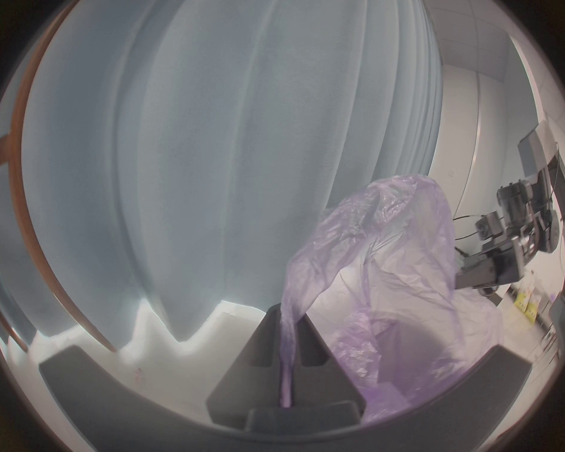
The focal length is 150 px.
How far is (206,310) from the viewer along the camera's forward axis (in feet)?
0.883

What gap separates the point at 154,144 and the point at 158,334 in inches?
13.96

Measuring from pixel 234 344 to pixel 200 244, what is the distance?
23.5 cm

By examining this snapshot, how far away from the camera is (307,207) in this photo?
0.233 m

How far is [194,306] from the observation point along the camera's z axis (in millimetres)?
227

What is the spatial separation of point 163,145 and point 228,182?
11.6 centimetres

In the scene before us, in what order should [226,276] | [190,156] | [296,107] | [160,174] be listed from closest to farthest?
[160,174] < [190,156] < [296,107] < [226,276]

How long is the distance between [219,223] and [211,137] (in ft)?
0.432

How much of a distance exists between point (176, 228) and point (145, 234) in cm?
3.9

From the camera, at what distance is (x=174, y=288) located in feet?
0.571

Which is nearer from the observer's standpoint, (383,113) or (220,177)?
(220,177)

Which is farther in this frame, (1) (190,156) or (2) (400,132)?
(2) (400,132)

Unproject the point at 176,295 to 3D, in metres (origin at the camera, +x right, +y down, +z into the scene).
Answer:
(-0.150, 0.098, 0.179)

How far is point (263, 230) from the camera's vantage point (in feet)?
0.830

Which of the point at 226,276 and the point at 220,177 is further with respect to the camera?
the point at 226,276

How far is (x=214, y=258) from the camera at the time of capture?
0.838 feet

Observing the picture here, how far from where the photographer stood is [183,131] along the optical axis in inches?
4.53

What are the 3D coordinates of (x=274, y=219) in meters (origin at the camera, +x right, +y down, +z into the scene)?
(-0.013, -0.011, 0.243)

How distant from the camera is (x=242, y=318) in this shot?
330mm

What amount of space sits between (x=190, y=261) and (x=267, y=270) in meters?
0.140

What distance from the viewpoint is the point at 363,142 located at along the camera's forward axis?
288mm

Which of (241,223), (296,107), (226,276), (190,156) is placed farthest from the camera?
(226,276)

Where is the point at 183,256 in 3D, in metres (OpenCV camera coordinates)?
(-0.129, 0.040, 0.179)
